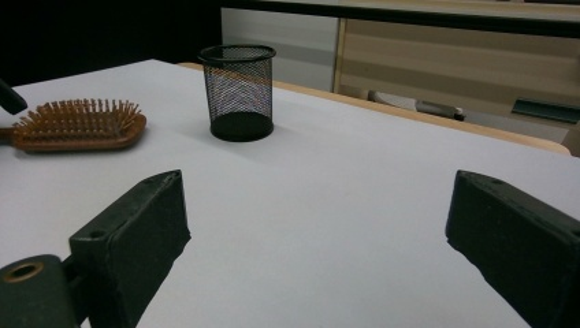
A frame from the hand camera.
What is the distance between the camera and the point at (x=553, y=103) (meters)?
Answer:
Approximately 1.139 meters.
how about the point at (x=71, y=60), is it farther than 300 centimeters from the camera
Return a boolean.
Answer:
False
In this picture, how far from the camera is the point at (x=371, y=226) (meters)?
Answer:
Approximately 0.242 meters.
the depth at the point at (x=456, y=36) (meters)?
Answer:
Approximately 1.205 meters.
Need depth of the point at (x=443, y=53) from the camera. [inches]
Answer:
Approximately 49.6 inches.
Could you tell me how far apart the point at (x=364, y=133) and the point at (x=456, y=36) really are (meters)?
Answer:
Approximately 1.108 meters.
